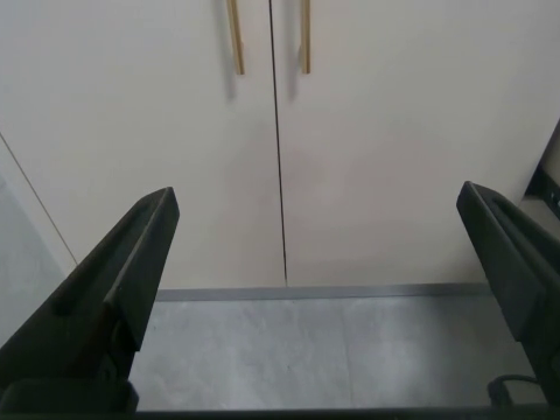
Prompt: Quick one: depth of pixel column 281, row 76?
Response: It's about 48.2 cm away.

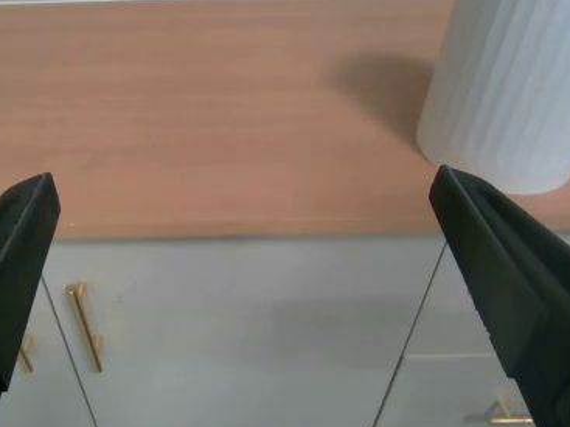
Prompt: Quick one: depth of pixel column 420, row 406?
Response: It's about 72.7 cm away.

